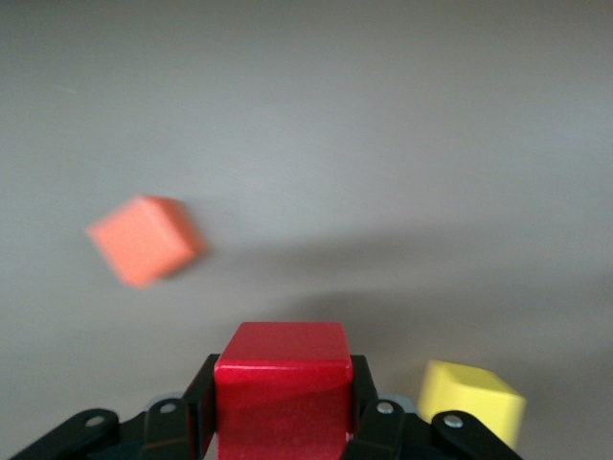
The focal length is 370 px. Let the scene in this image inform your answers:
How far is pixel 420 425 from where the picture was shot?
114 millimetres

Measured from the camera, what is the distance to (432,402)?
1.039 feet

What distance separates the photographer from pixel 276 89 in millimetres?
305

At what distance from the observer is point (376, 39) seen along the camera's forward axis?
0.30 meters

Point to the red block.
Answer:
[284,388]

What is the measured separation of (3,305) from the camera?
0.31 meters

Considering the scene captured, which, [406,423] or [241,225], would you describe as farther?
[241,225]

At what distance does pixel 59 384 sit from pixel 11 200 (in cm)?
16.1

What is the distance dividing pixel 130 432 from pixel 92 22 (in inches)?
12.64

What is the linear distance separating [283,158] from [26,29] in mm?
230

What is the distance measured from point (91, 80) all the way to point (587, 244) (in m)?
0.44

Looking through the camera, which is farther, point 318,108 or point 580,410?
point 580,410

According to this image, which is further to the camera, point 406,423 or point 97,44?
point 97,44

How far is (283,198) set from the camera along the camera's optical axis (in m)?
0.31

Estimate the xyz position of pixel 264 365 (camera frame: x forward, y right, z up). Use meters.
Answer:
(0.129, -0.016, -0.046)

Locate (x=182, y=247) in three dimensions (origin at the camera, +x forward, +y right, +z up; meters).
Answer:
(0.265, -0.091, -0.010)

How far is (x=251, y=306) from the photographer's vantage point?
1.038ft

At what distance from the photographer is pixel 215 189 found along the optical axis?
0.31 metres
